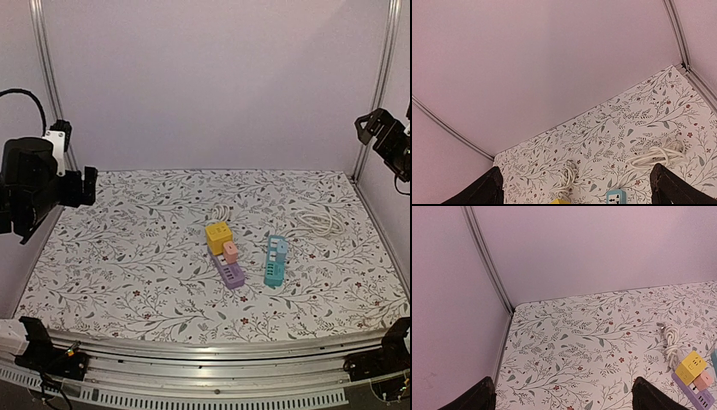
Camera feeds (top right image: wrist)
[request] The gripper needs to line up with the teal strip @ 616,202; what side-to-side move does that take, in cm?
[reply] right 11.5 cm
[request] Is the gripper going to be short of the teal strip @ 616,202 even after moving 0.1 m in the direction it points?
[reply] yep
